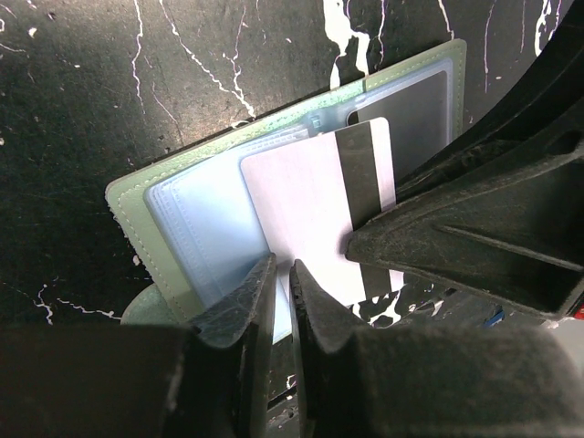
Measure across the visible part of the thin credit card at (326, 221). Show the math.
Actual size ≈ 5.3 cm
Opposite edges: (266, 239), (394, 202)
Apparent size = √((394 - 266)² + (239 - 202)²) = 133 px
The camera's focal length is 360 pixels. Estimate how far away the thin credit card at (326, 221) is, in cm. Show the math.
Distance from the camera = focal length × actual size / apparent size = 360 × 5.3 / 133 = 14.3 cm
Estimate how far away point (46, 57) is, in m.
0.092
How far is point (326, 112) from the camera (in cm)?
13.7
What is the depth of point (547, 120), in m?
0.118
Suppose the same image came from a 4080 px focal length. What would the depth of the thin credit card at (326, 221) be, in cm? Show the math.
Distance from the camera = focal length × actual size / apparent size = 4080 × 5.3 / 133 = 162.6 cm
